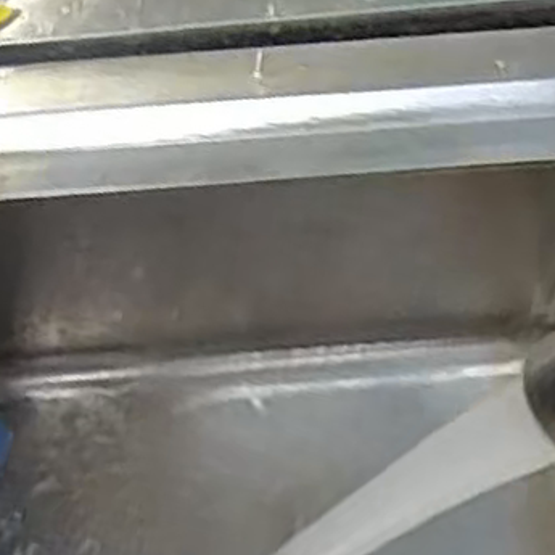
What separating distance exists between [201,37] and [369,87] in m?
0.09

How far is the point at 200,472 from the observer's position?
70.9cm

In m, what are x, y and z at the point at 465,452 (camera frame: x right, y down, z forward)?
(0.035, 0.032, 0.218)

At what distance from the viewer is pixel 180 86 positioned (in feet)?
1.82

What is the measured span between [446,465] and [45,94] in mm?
384

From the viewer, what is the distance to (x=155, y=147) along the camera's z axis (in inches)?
21.54

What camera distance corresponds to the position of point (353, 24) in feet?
1.85

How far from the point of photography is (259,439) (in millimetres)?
719

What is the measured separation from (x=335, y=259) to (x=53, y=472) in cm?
21.8

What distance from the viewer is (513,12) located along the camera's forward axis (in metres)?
0.56

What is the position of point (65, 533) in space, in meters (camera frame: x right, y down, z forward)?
(-0.124, 0.148, 0.690)

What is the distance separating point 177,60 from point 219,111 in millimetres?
36

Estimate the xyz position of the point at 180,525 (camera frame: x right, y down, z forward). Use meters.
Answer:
(-0.057, 0.144, 0.695)

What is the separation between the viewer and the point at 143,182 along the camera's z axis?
53.7cm

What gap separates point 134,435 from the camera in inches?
27.99

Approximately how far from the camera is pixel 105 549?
0.69 metres

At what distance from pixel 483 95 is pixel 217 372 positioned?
264 millimetres

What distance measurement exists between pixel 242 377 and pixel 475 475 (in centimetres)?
50.5
